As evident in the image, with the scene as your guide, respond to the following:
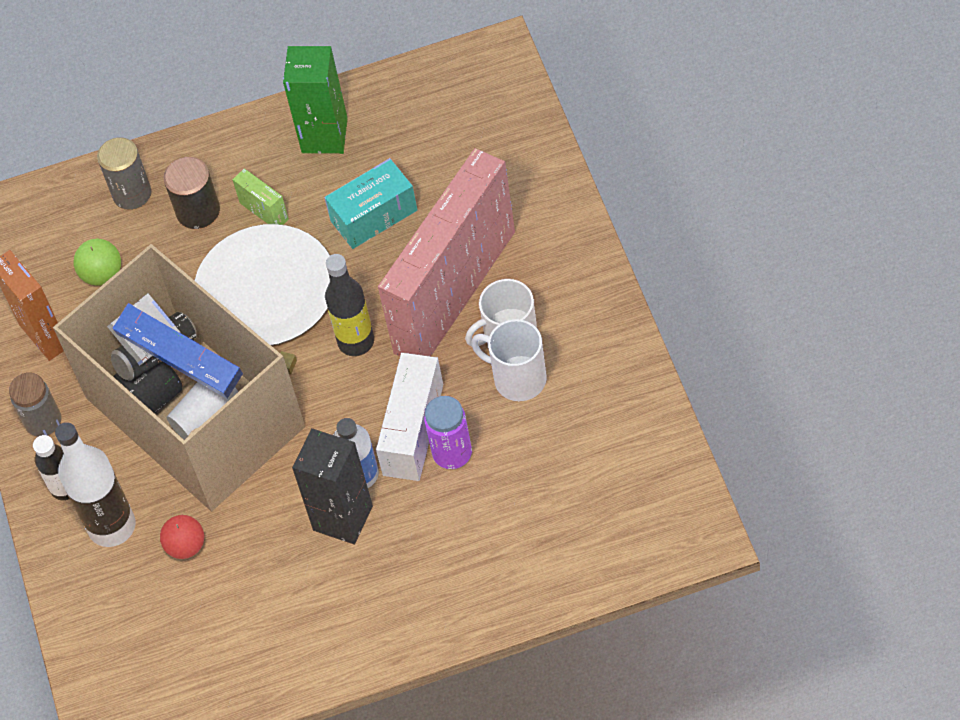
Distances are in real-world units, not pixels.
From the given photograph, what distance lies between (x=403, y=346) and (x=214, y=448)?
36.5 cm

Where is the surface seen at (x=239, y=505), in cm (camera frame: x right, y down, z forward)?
(-37.0, 22.4, 378.3)

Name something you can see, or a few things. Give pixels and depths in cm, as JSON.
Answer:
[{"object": "box", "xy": [448, 256], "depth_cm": 377.2}]

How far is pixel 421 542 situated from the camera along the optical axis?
3.723 meters

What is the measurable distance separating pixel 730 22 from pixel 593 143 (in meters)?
0.400

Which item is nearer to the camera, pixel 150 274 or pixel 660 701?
pixel 150 274

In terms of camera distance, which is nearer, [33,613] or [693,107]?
[33,613]

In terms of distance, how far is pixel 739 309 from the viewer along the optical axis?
4645 mm

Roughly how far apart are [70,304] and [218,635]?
0.656m

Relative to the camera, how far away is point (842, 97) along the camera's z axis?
191.70 inches

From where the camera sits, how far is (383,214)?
397.8cm

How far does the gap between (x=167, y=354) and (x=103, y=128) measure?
56.01 inches

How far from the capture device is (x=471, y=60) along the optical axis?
164.30 inches

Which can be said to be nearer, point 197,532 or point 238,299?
point 197,532

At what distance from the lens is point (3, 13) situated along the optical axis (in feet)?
16.958

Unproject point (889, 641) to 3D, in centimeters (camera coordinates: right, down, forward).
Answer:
(71.3, 49.0, 428.1)

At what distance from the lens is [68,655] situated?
144.93 inches

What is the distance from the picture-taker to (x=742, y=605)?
4340 mm
